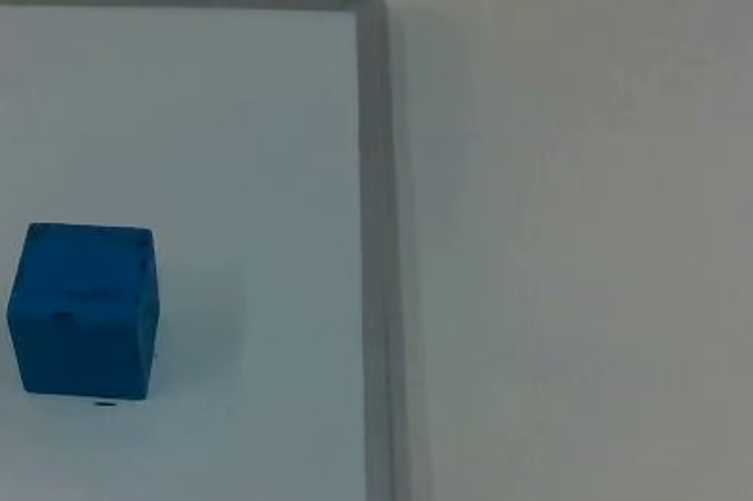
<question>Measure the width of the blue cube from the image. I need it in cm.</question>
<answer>Roughly 6 cm.</answer>
